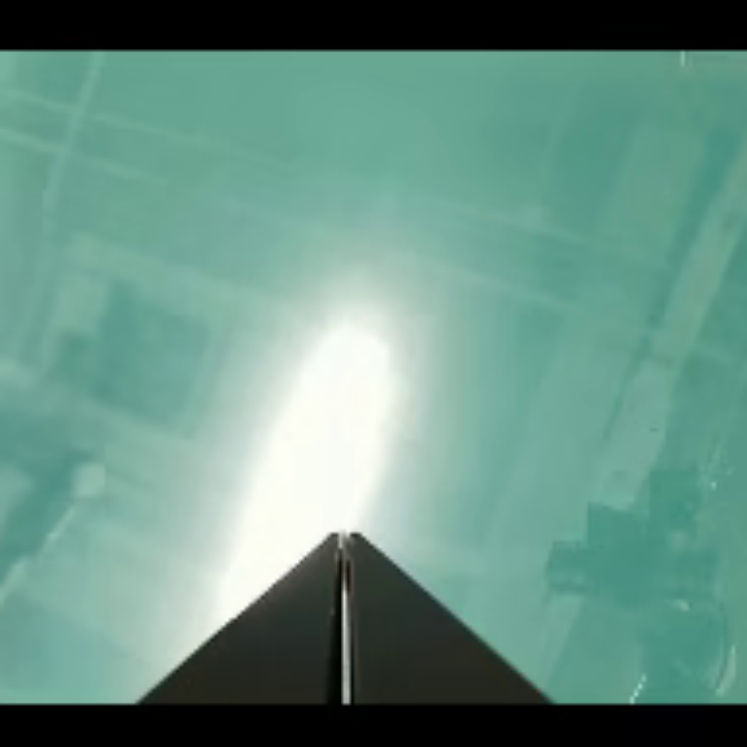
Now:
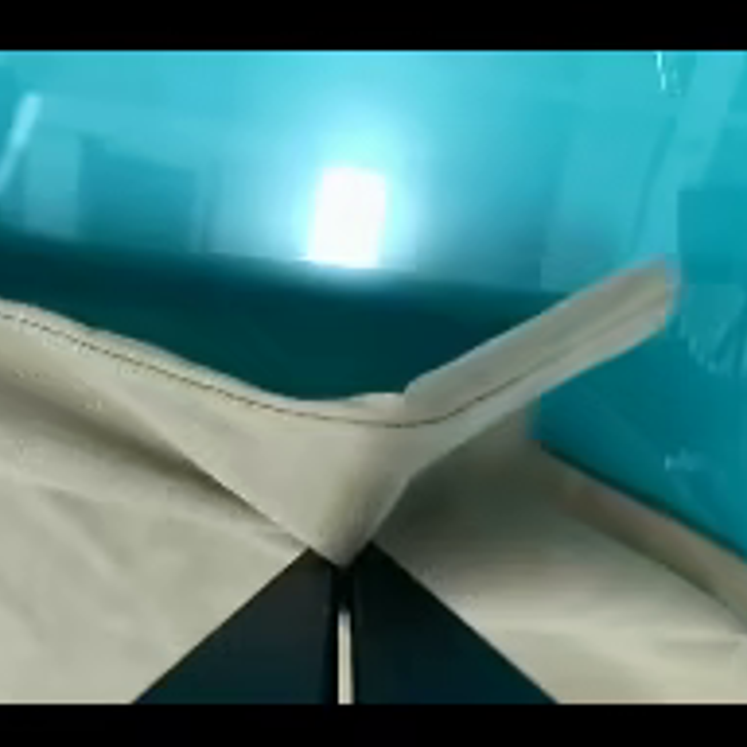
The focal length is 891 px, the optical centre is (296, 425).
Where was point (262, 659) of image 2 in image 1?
on the gripper
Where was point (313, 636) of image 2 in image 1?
on the gripper
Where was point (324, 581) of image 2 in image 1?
on the gripper
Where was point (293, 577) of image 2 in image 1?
on the gripper
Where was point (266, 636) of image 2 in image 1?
on the gripper
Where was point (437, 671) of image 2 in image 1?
on the gripper
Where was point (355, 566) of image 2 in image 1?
on the gripper
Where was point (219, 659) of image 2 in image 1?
on the gripper
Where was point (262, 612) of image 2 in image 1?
on the gripper
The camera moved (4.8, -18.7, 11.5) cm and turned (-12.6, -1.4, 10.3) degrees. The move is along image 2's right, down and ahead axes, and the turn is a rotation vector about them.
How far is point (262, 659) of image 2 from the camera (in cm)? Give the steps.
In image 1: it moves with the camera, so can't triangulate
Depth ≈ 11.4 cm
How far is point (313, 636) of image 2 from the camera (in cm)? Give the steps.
In image 1: it moves with the camera, so can't triangulate
Depth ≈ 12.6 cm
